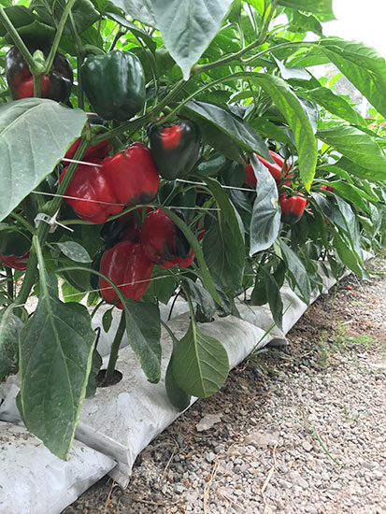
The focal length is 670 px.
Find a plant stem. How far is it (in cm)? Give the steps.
Pixel: (45, 225)
Opposite edges: (17, 304), (82, 139)
Apparent span = sqrt((82 - 17)**2 + (304 - 139)**2) = 177 px
True span ~ 21.8 cm
Distance = focal length * true span / apparent span = 670 * 21.8 / 177 = 82.5 cm
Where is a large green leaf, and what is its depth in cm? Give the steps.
Pixel: (54, 366)
Opposite edges: (41, 262), (52, 452)
Apparent span = sqrt((52 - 41)**2 + (452 - 262)**2) = 190 px
True span ~ 21.7 cm
Distance = focal length * true span / apparent span = 670 * 21.7 / 190 = 76.5 cm
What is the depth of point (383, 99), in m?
0.81
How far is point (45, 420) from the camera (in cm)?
73.4
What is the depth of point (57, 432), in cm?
72.1
